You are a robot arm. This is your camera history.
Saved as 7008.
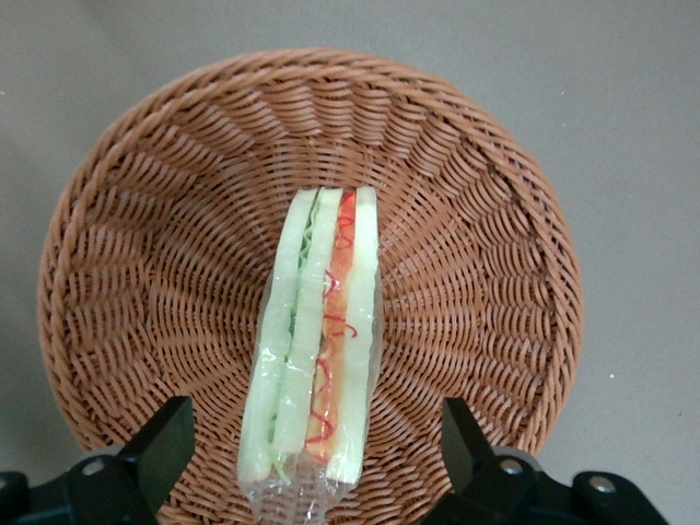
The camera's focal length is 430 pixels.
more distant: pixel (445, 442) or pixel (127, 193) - Pixel (127, 193).
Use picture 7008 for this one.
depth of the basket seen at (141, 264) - 261 mm.
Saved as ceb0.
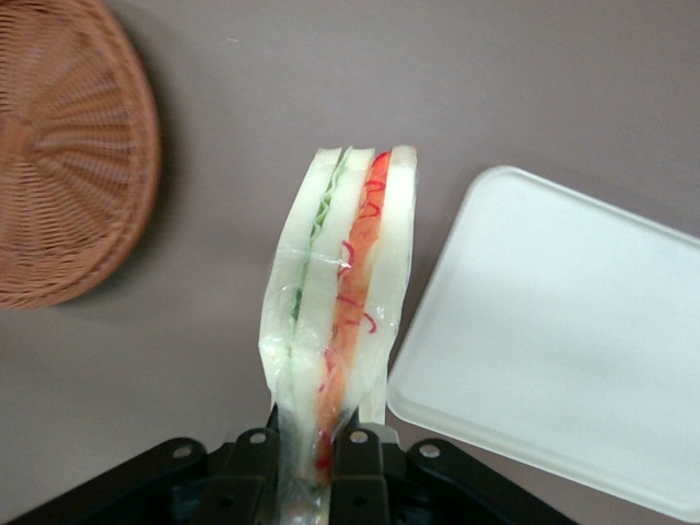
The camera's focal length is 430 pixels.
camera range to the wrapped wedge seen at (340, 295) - 155 mm.
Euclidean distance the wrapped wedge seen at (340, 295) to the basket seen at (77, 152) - 348 mm.
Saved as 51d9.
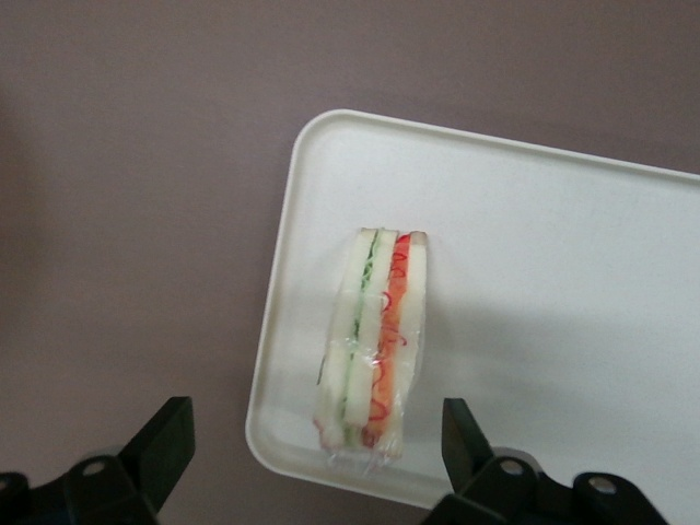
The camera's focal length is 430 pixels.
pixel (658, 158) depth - 278 mm.
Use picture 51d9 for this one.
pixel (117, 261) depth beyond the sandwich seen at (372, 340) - 87 mm.
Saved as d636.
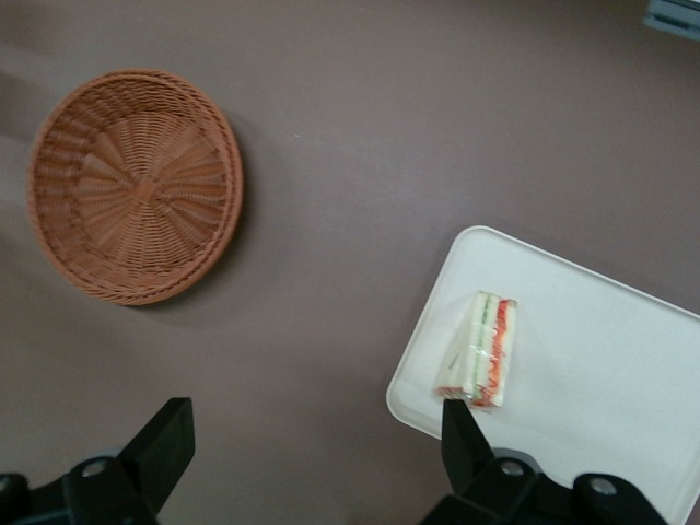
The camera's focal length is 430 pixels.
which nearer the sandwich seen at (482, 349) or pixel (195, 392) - The sandwich seen at (482, 349).
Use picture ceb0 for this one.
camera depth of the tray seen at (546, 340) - 410 mm.
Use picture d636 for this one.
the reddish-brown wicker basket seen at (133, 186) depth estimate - 566 mm.
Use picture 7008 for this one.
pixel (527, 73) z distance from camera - 256 mm.
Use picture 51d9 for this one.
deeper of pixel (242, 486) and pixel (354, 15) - Pixel (242, 486).
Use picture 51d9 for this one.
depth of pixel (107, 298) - 327 mm.
